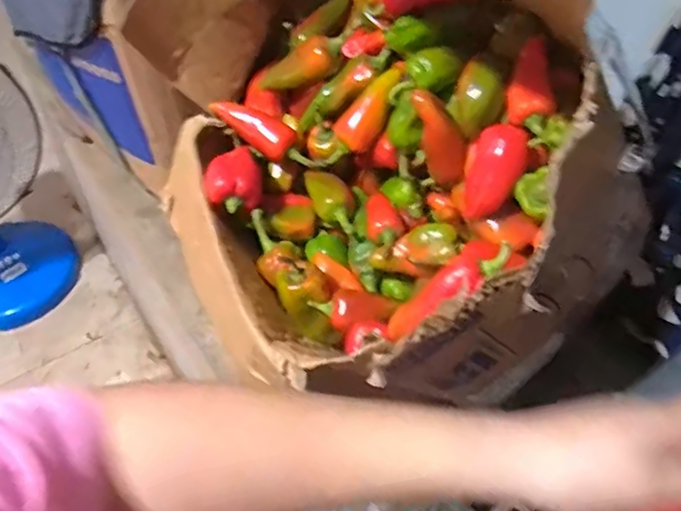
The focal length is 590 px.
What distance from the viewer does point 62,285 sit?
1.38 m

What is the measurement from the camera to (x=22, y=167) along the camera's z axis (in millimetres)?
1171

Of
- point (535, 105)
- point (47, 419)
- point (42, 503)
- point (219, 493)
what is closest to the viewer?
point (42, 503)

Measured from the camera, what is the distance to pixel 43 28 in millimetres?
676

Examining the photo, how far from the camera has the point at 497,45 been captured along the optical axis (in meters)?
0.51

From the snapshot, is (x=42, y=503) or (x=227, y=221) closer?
(x=42, y=503)

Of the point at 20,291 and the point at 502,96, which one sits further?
the point at 20,291

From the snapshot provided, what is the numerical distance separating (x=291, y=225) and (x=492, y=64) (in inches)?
8.93

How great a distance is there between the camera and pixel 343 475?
12.78 inches

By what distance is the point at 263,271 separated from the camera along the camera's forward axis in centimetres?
51.7

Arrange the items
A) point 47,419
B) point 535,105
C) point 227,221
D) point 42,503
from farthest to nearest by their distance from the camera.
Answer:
point 227,221
point 535,105
point 47,419
point 42,503

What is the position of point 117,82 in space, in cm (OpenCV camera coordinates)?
(-25.4, -19.7, 67.5)

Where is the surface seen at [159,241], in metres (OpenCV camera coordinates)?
(-0.245, -0.019, 0.804)

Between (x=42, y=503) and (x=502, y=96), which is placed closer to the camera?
(x=42, y=503)

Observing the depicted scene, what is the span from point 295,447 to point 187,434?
0.06 m

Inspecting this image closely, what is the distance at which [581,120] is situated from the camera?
1.187 ft

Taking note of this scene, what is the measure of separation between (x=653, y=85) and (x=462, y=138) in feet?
0.58

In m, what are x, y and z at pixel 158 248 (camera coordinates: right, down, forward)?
(-0.246, -0.009, 0.803)

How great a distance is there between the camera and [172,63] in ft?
1.73

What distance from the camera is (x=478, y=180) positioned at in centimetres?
44.5

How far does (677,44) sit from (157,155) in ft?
1.86

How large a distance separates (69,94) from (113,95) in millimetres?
87
